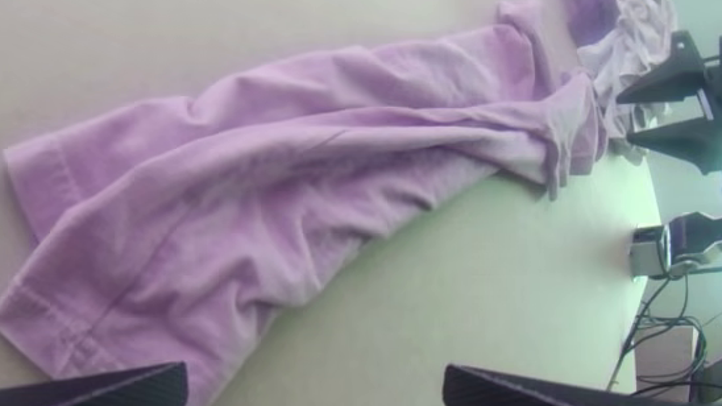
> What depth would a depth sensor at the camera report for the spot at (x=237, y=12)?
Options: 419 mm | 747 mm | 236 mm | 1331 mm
236 mm
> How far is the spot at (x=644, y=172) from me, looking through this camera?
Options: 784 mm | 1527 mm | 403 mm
784 mm
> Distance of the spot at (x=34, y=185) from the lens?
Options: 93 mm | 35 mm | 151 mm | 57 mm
151 mm
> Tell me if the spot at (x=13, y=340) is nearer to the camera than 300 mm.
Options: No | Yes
Yes
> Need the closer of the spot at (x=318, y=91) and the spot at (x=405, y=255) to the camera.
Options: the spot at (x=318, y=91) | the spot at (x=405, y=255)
the spot at (x=318, y=91)
